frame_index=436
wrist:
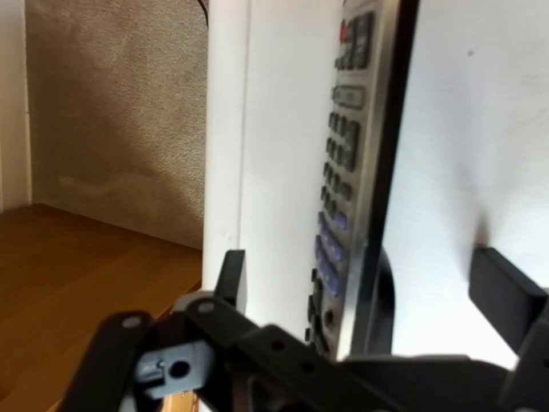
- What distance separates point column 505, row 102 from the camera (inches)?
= 5.6
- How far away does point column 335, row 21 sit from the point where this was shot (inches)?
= 6.1
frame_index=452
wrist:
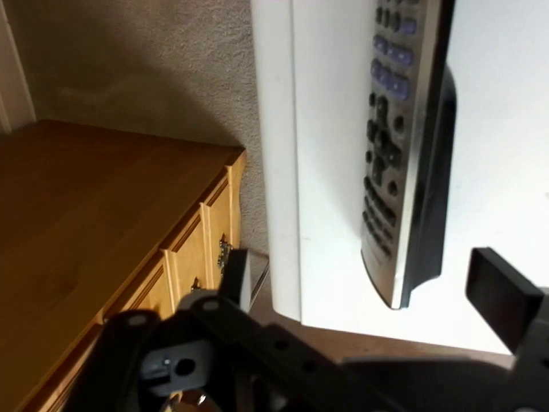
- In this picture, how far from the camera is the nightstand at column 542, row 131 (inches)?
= 7.4
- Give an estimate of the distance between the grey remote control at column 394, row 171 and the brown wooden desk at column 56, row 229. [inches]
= 25.8
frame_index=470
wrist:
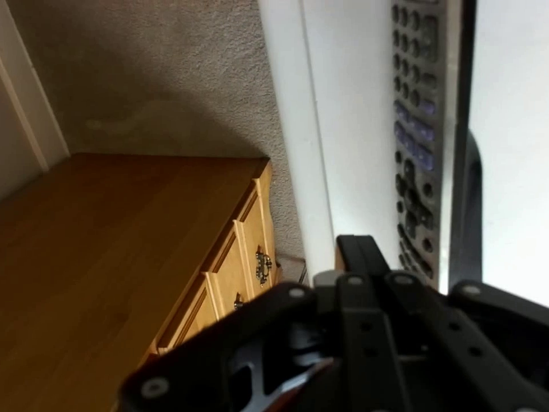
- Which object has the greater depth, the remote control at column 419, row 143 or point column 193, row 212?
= point column 193, row 212
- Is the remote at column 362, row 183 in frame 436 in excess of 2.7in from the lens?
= Yes
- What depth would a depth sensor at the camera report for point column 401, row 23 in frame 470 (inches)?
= 6.4
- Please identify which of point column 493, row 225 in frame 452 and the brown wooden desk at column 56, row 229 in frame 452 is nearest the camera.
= point column 493, row 225 in frame 452
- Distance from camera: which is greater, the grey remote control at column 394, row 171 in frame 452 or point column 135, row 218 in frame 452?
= point column 135, row 218 in frame 452
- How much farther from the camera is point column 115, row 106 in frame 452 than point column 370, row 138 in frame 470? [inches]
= 32.1
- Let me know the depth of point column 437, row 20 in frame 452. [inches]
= 5.4
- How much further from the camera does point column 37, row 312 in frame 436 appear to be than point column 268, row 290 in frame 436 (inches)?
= 19.1
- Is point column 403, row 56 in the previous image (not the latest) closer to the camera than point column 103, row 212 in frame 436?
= Yes
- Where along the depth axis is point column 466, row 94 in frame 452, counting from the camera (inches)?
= 7.3
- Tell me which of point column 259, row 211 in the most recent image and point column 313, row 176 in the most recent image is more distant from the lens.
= point column 259, row 211 in the most recent image
